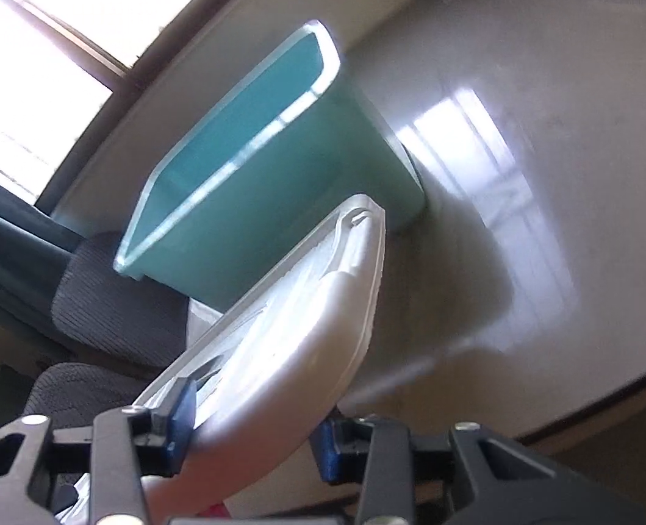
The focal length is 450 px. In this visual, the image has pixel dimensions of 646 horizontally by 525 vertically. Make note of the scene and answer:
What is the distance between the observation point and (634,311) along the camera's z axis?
0.241m

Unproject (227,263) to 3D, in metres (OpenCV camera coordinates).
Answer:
(-0.097, 0.000, 0.460)

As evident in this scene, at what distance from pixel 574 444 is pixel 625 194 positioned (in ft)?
0.606

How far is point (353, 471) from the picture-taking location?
9.5 cm

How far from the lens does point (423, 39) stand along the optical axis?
68.2cm

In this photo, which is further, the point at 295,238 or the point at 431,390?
the point at 295,238

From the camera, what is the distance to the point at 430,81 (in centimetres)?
58.5

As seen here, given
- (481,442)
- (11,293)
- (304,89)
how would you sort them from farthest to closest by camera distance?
1. (11,293)
2. (304,89)
3. (481,442)

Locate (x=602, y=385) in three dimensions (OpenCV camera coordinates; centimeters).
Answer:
(17.4, 7.0, 23.2)

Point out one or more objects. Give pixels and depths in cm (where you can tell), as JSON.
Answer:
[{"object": "lid", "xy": [294, 328]}, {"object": "bin", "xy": [258, 170], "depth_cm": 38.0}]

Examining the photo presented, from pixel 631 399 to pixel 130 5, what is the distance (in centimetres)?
119.9

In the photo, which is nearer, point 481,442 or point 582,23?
point 481,442

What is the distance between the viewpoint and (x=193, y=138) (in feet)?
1.884

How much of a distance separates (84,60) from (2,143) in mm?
451

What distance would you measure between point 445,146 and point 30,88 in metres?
1.140

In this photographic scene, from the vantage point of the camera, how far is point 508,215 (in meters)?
0.365

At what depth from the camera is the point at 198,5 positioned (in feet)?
3.033

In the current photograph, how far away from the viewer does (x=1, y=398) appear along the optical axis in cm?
115.1
